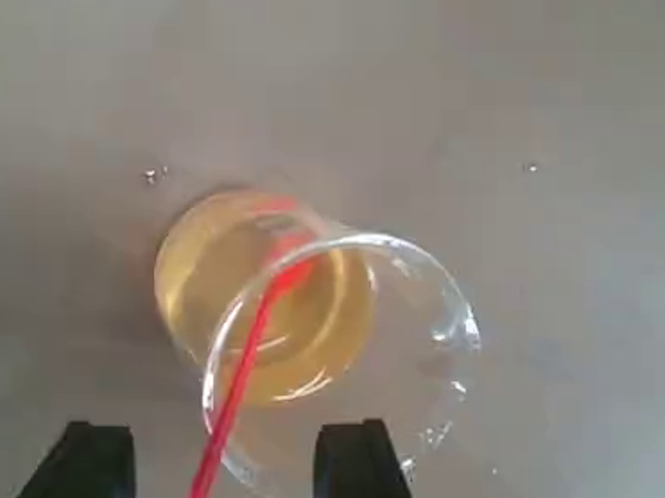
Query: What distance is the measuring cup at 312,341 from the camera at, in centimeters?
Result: approximately 26 cm
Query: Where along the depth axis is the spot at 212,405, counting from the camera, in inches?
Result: approximately 7 in
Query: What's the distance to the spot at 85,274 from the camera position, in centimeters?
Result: approximately 25 cm
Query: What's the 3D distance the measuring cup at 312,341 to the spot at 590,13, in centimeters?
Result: approximately 18 cm
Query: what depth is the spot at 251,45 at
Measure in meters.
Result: approximately 0.25 m
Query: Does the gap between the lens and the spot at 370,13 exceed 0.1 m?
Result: yes
